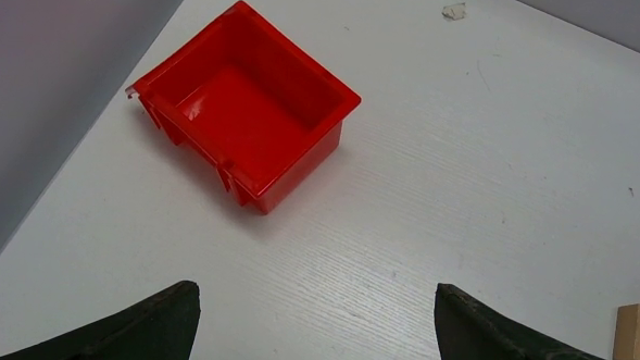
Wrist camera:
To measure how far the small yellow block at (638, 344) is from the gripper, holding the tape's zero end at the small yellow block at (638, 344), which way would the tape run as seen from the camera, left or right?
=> left
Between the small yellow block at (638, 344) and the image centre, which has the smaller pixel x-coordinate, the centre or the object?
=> the centre
